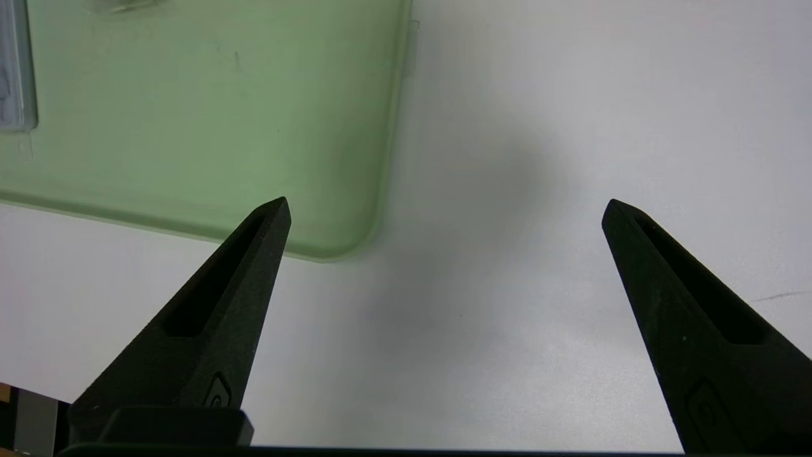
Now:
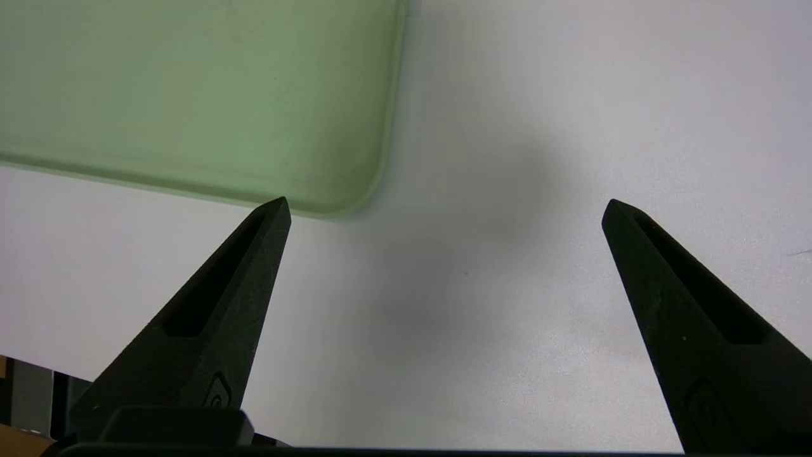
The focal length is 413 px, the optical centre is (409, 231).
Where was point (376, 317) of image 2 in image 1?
[376, 355]
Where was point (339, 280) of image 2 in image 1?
[340, 319]
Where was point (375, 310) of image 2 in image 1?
[374, 347]
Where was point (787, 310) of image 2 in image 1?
hidden
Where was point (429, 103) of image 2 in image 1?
[424, 155]
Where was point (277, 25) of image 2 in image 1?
[281, 79]
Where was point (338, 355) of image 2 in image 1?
[339, 390]
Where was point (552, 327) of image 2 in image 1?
[542, 366]
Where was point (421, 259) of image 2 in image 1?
[418, 300]
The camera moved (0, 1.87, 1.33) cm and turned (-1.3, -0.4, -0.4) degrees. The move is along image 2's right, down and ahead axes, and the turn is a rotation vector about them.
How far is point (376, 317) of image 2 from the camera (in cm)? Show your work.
Match in image 1: (376, 355)
Lens distortion: small
With the camera's turn undone = (376, 355) rotated by (1.3, 0.4, 0.4) degrees = (378, 345)
Shift in y = 345 - 317 = 28 px
Pixels from centre = 345 - 231 = 114 px
Depth = (focal length × move down - pixels from centre × move ahead) / shift = (413 × 1.87 - 114 × 1.33) / 28 = (772.31 - 151.62) / 28 = 620.69 / 28 = 22.2 cm
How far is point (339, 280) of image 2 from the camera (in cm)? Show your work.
Match in image 1: (340, 319)
Lens distortion: small
With the camera's turn undone = (340, 319) rotated by (1.3, 0.4, 0.4) degrees = (343, 309)
Shift in y = 309 - 280 = 29 px
Pixels from centre = 309 - 231 = 78 px
Depth = (focal length × move down - pixels from centre × move ahead) / shift = (413 × 1.87 - 78 × 1.33) / 29 = (772.31 - 103.74) / 29 = 668.57 / 29 = 23.1 cm
